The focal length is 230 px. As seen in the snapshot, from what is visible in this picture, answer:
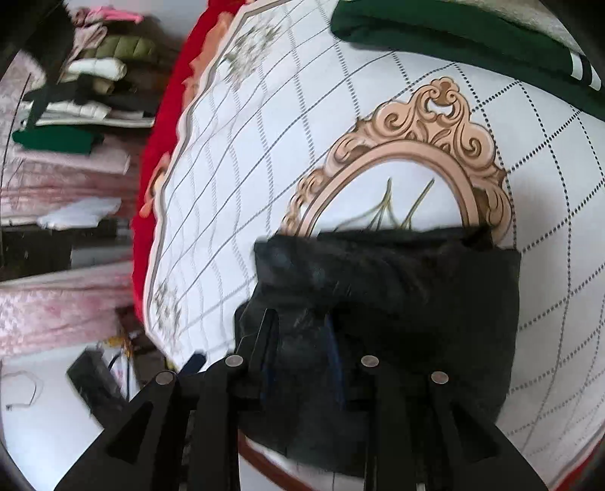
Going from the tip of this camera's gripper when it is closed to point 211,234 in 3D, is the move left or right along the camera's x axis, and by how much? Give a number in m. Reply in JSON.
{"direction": "left", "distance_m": 0.160}

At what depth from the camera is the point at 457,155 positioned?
0.539 ft

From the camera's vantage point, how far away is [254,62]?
0.993 feet

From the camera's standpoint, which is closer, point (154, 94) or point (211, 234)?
point (211, 234)

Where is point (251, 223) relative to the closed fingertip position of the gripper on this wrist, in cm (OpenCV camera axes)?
(-7.4, -7.8, 18.7)

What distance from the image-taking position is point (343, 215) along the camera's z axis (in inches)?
9.32

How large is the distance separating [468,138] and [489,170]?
0.04 m

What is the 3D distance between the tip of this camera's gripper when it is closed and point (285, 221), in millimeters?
171

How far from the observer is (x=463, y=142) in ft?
0.52

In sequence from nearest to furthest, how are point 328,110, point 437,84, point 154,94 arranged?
point 437,84
point 328,110
point 154,94

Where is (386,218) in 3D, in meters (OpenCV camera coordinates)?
(0.080, -0.034, 0.211)

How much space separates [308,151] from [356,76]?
0.375 feet

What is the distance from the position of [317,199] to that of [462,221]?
155mm

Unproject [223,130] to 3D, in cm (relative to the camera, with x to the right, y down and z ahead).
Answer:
(-14.1, -21.8, 34.7)

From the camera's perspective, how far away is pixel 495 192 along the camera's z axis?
0.481 ft

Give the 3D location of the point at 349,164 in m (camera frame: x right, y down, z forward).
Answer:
(0.049, -0.096, 0.230)

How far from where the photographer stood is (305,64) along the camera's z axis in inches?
9.61

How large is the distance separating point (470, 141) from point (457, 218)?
0.254ft

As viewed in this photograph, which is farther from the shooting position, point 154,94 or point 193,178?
point 154,94

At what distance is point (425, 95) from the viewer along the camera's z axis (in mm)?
169

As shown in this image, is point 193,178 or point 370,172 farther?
point 193,178

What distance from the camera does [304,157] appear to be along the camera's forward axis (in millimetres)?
259

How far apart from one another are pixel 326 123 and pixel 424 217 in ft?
0.51

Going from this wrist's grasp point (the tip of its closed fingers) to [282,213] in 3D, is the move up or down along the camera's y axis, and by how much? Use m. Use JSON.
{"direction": "up", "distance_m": 0.086}

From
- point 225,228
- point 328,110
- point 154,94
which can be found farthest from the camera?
point 154,94

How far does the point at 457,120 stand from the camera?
0.16 m

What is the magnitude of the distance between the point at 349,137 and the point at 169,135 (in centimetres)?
50.1
